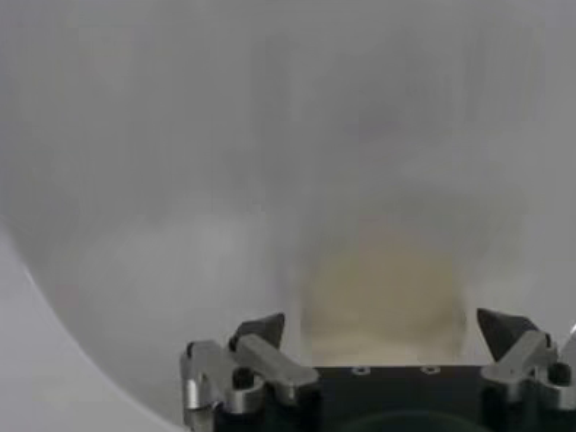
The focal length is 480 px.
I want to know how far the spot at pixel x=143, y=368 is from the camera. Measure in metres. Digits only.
0.224
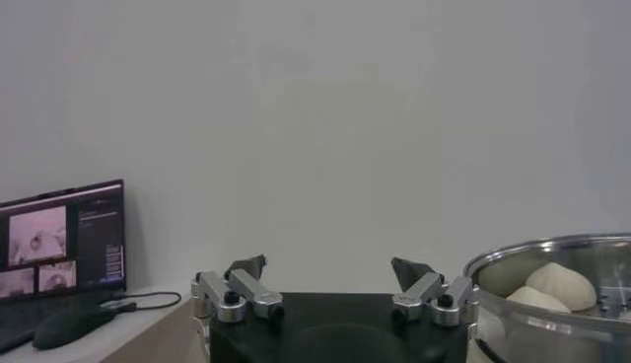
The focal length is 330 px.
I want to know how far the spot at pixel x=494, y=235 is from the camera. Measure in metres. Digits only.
0.639
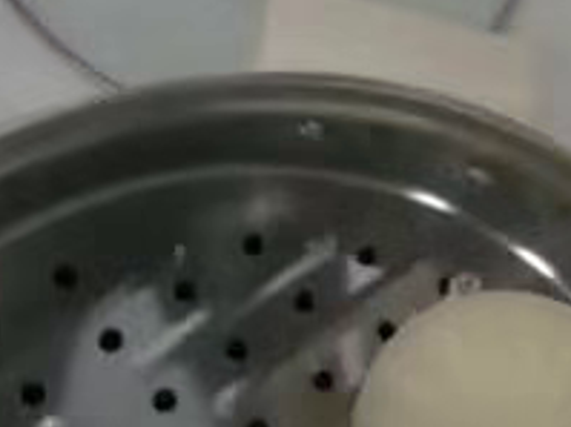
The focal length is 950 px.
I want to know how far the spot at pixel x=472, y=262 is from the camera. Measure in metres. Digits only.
0.293
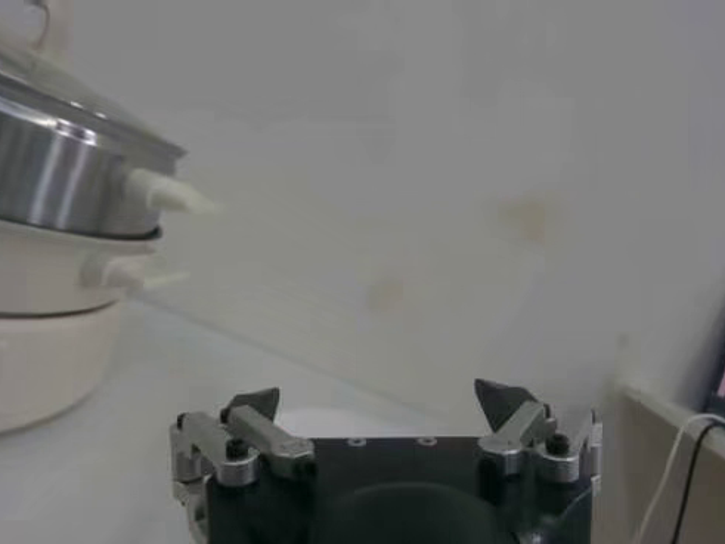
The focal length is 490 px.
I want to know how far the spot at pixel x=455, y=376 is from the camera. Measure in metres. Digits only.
0.721
